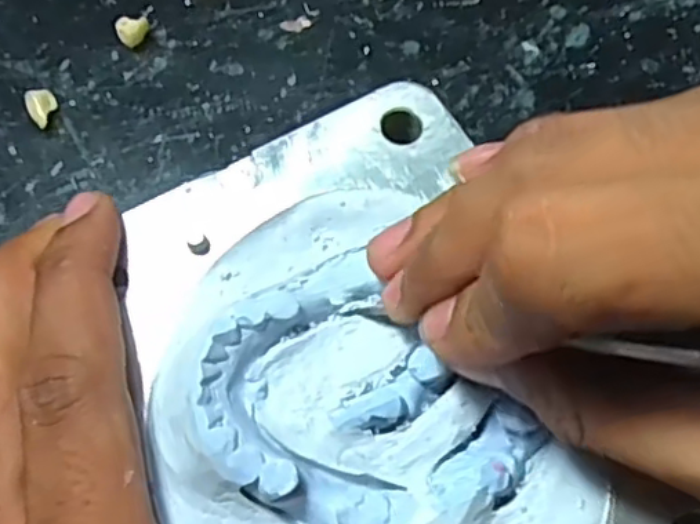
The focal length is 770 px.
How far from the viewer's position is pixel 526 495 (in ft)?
0.537

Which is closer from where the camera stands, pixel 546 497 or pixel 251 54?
pixel 546 497

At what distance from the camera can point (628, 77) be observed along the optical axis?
0.807ft

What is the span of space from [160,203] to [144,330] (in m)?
0.031

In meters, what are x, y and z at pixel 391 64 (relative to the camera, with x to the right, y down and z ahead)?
(0.013, -0.064, 0.248)

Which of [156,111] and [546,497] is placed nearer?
[546,497]

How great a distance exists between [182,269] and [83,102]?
9.1 cm

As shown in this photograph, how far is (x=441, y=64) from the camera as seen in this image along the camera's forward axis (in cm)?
24.9

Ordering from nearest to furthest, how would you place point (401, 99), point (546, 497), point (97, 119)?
point (546, 497) < point (401, 99) < point (97, 119)

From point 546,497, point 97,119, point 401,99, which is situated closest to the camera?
point 546,497

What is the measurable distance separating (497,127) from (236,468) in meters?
0.136

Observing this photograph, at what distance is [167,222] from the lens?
0.186 m

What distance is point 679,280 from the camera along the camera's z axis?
0.341ft

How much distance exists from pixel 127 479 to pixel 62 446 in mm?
13

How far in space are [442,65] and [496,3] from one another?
0.033 meters

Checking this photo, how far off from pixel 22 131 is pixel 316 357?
12.7cm

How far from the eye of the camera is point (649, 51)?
0.821 ft

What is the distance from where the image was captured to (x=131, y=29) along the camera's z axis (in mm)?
246

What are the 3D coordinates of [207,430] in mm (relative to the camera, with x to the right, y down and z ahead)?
(-29, 34, 158)

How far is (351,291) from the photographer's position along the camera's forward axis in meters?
0.182

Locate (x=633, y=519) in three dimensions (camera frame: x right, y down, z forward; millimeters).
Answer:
(58, 53, 159)

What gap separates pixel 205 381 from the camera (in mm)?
162

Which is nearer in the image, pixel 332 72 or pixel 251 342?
pixel 251 342
